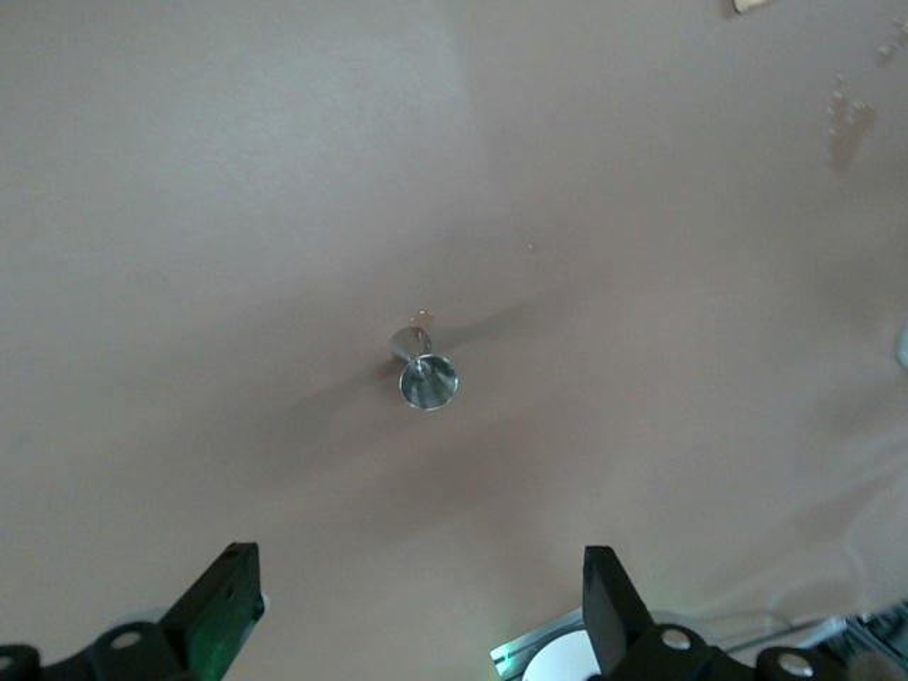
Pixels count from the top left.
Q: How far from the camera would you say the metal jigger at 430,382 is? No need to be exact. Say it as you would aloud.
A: eighteen inches
